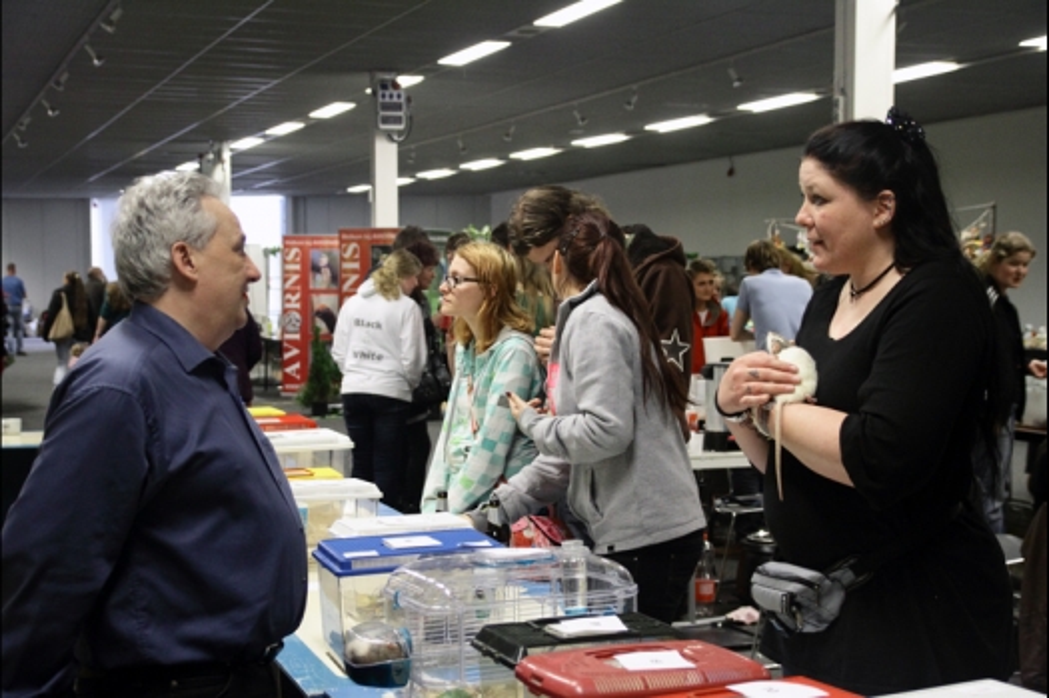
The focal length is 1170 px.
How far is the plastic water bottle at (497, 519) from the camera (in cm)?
274.8
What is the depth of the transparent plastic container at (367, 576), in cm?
214.6
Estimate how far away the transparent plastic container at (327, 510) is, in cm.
293.6
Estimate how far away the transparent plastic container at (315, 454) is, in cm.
353.9
